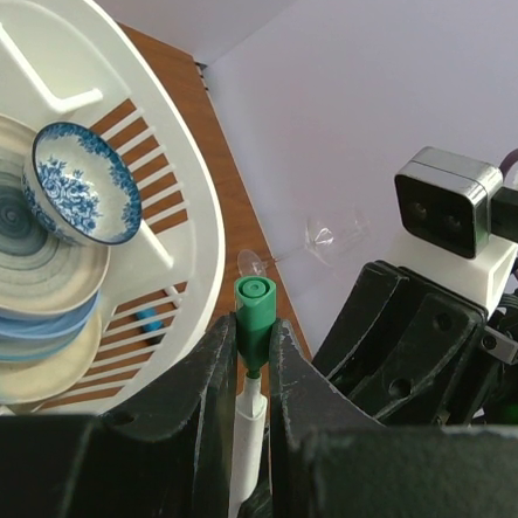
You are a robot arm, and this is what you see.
1. Which side of the image is free of the blue-patterned small bowl @ (80, 188), left or right?
right
2. Suppose the planner mirrors the frame horizontally. Which side, right or left, holds the blue-patterned small bowl @ (80, 188)?
right
